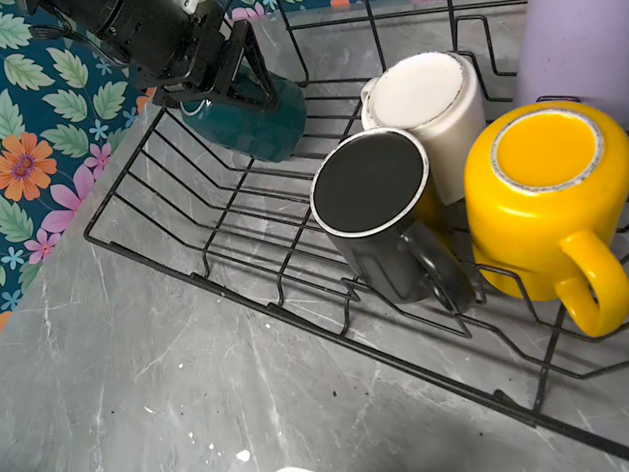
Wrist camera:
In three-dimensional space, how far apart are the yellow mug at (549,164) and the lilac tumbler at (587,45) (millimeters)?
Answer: 110 mm
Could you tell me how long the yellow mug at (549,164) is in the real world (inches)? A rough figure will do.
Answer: 4 in
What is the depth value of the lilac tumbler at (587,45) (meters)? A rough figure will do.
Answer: 0.27 m
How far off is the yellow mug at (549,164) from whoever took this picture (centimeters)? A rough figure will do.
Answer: 22 cm
